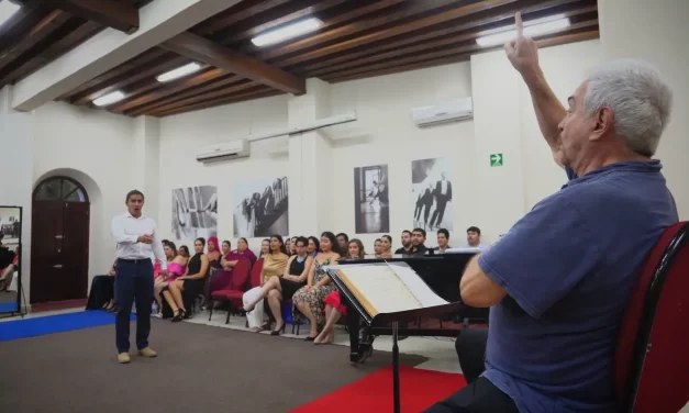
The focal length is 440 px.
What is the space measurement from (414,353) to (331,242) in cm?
191

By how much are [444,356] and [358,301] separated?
297 centimetres

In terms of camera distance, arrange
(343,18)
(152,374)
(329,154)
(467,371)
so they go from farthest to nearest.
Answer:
(329,154)
(343,18)
(152,374)
(467,371)

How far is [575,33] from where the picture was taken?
531 cm

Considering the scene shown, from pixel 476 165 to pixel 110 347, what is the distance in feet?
16.0

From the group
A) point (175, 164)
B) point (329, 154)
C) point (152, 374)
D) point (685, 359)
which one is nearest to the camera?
point (685, 359)

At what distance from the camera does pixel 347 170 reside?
23.4 feet

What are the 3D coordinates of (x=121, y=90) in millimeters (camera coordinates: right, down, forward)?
(-3757, -1953, 7465)

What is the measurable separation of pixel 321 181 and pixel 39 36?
4.10 meters

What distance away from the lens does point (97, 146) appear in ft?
28.0

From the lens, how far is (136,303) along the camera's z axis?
13.8ft

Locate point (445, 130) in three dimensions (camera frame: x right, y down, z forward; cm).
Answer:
(145, -110, 636)

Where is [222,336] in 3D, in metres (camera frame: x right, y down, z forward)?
(-1.45, 1.54, 5.26)

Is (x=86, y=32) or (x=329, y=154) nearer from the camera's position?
(x=86, y=32)

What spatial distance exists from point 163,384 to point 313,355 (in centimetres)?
140

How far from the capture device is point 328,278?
522cm

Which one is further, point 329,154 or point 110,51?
point 329,154

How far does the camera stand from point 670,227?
909 millimetres

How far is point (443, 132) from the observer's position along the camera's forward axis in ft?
20.9

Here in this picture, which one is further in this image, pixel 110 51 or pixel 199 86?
pixel 199 86

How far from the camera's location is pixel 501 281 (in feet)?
3.08

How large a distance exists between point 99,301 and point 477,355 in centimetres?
782

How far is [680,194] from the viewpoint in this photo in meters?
1.96
